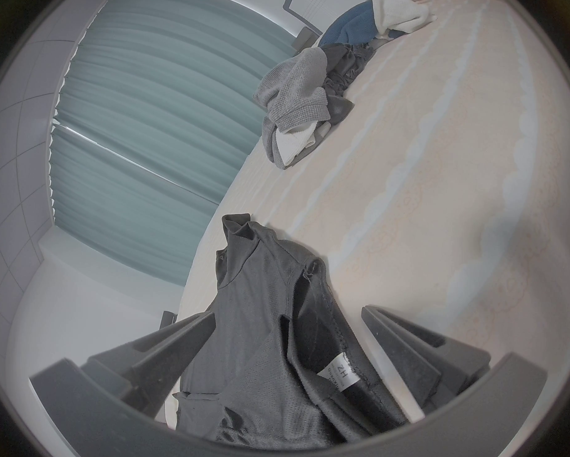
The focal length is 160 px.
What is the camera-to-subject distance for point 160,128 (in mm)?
1021

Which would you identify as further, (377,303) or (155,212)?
(155,212)

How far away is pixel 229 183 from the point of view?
4.871 ft

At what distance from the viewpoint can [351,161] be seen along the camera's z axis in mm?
153

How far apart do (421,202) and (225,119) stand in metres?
1.52

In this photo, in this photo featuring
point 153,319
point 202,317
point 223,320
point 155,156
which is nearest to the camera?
point 202,317

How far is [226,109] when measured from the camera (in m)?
1.11

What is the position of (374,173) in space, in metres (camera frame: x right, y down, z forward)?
(0.077, -0.047, 0.123)

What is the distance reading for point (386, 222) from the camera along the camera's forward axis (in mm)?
99

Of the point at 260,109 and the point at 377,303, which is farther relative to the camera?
the point at 260,109

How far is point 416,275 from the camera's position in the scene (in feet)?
0.23

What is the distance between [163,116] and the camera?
3.194 ft

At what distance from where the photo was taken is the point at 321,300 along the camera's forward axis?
110 millimetres

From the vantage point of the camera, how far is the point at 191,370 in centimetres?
27.6

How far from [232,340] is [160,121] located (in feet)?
5.45

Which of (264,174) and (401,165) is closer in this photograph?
(401,165)

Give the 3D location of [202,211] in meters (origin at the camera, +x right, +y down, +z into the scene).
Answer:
(-0.877, -0.181, 1.589)

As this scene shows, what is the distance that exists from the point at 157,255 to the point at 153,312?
80.5 cm

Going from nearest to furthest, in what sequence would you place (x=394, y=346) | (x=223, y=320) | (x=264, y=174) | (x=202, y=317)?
(x=394, y=346)
(x=202, y=317)
(x=223, y=320)
(x=264, y=174)

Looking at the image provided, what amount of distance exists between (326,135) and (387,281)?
0.23 meters

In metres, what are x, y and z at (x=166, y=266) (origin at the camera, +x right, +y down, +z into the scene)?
(-1.670, 0.517, 1.892)

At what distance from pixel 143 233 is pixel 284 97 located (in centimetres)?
217.1

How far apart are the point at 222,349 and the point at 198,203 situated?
1617 mm
